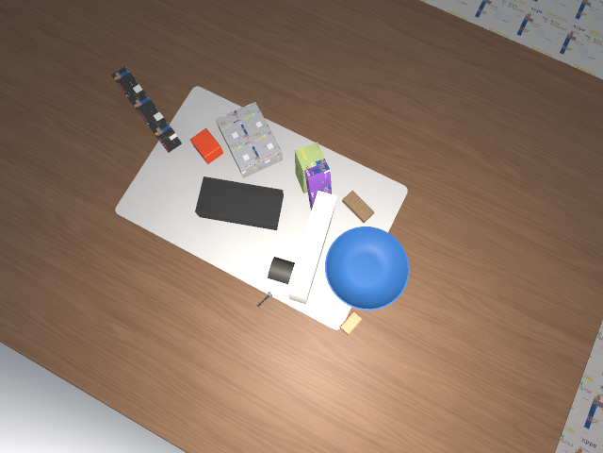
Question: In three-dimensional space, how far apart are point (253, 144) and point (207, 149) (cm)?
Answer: 10 cm

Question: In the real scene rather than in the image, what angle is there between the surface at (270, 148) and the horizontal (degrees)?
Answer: 0°

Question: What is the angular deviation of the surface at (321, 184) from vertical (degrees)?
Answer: 15°

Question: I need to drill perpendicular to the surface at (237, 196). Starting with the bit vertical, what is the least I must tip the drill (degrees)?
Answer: 0°

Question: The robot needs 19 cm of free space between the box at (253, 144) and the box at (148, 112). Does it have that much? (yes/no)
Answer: no

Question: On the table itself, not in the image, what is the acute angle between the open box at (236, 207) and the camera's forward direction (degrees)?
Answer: 80°

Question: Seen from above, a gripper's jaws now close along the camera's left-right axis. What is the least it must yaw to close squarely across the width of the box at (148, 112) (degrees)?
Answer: 37°

